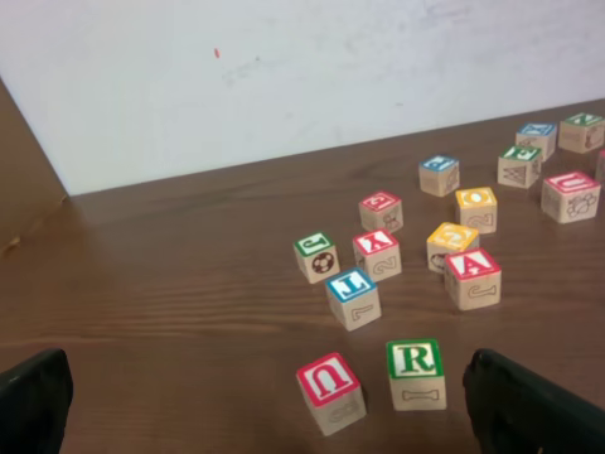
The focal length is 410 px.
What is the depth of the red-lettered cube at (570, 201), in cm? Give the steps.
True size ≈ 4.1 cm
Edge pixels: (570, 173), (570, 221)
Size in pixels = 221 - 173 = 48 px
Distance = focal length × true size / size in pixels = 410 × 4.1 / 48 = 35.0 cm
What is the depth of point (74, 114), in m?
0.651
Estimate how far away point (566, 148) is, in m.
0.435
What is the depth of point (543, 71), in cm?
50.8
